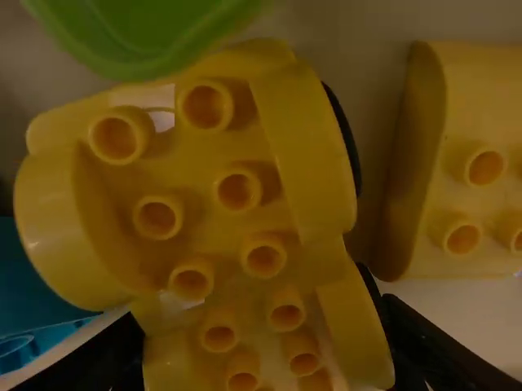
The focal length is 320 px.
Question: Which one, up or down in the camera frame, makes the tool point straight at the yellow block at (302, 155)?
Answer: up

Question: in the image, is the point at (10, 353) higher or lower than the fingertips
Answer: lower

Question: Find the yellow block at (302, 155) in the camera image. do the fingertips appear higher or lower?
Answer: lower

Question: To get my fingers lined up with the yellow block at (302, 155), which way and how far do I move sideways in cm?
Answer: 0.5 cm right

